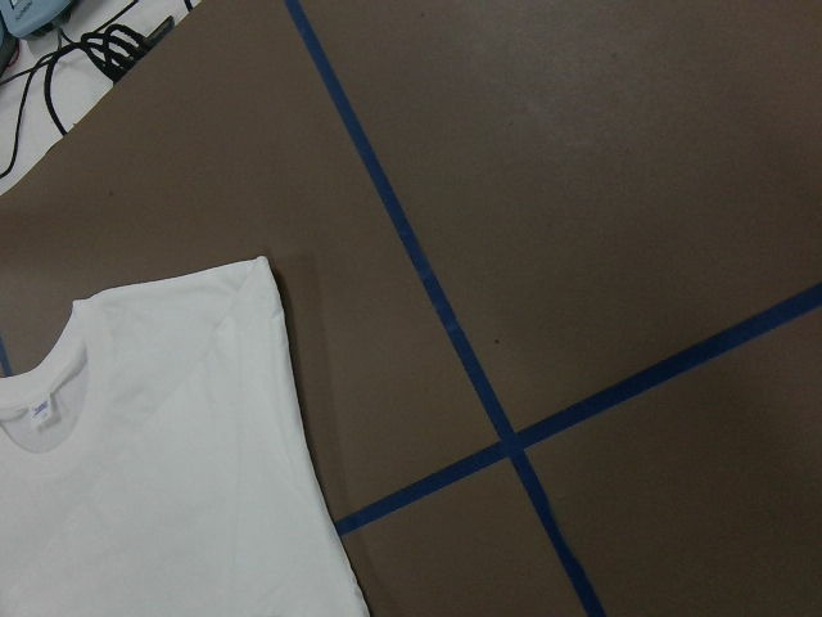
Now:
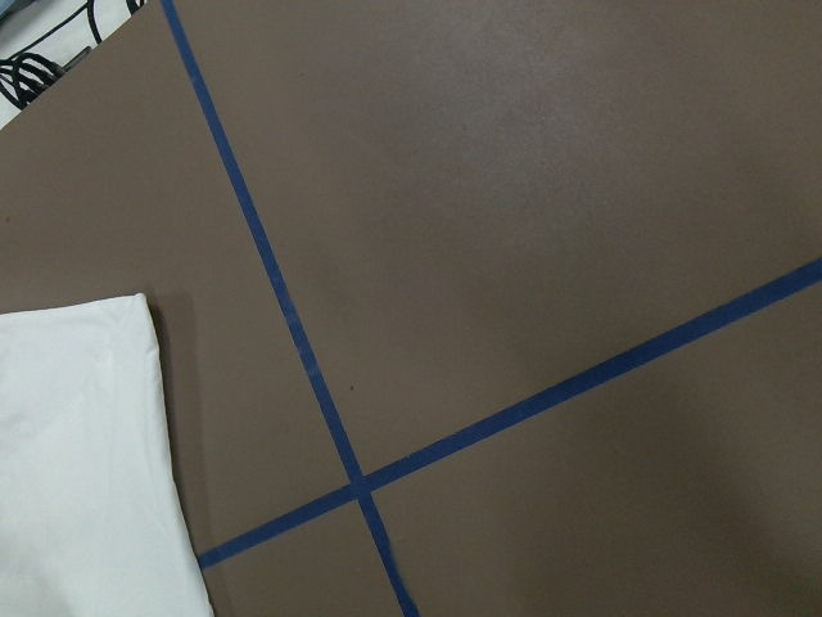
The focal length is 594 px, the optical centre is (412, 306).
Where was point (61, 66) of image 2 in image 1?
[146, 37]
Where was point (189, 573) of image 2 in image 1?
[328, 540]
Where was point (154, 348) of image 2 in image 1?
[280, 312]
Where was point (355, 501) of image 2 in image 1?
[507, 460]
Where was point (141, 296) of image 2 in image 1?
[263, 259]
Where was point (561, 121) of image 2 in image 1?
[726, 41]
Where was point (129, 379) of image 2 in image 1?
[253, 345]
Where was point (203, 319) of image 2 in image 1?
[328, 280]
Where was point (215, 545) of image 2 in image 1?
[354, 510]
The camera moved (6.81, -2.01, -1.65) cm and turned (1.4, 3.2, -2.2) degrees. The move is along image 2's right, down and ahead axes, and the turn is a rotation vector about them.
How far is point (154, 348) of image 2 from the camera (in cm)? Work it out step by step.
Same point in image 1: (280, 312)
Lens distortion: small
Corrected for the turn = (280, 312) rotated by (-1.4, -3.2, 2.2) degrees = (244, 321)
Parallax in x = 244 - 154 = 90 px
Pixels from centre = 244 - 412 = -168 px
Depth = (focal length * move right - pixels from centre * move ahead) / parallax = (594 * 6.81 - (-168) * (-1.65)) / 90 = (4045.14 - 277.2) / 90 = 3767.94 / 90 = 41.9 cm
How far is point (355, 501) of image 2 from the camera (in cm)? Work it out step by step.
Same point in image 1: (507, 460)
Lens distortion: small
Corrected for the turn = (507, 460) rotated by (-1.4, -3.2, 2.2) degrees = (468, 477)
Parallax in x = 468 - 355 = 113 px
Pixels from centre = 468 - 412 = 56 px
Depth = (focal length * move right - pixels from centre * move ahead) / parallax = (594 * 6.81 - 56 * (-1.65)) / 113 = (4045.14 - (-92.4)) / 113 = 4137.54 / 113 = 36.6 cm
